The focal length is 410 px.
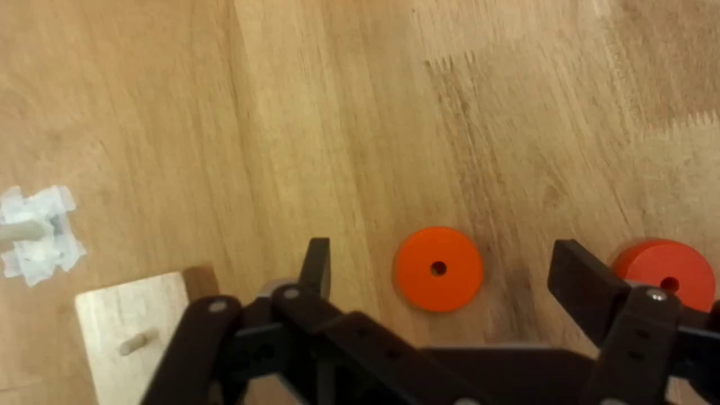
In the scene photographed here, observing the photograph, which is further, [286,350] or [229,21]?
[229,21]

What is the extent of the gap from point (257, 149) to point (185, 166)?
0.036 m

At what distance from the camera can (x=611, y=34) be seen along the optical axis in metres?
0.177

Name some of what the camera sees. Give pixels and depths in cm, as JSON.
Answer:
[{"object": "redder disc", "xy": [664, 269], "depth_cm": 16.8}]

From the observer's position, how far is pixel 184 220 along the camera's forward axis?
19.5cm

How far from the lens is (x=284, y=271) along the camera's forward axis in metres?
0.191

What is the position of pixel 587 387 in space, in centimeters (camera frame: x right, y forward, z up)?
(4.0, 7.3, -3.2)

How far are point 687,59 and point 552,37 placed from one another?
0.183 ft

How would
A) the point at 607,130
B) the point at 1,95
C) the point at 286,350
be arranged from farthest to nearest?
the point at 1,95 → the point at 607,130 → the point at 286,350

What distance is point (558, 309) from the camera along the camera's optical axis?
18.1 centimetres

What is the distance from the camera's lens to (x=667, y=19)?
0.573 feet

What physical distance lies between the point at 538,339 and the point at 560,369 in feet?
0.338

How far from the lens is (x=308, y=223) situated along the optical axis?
190 mm

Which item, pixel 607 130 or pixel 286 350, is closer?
pixel 286 350

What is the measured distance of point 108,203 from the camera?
198 millimetres

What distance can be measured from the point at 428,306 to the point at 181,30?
0.559ft

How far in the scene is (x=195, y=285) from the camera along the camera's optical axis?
194 mm

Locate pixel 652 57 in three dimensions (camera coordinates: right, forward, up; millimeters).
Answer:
(124, 176, 63)
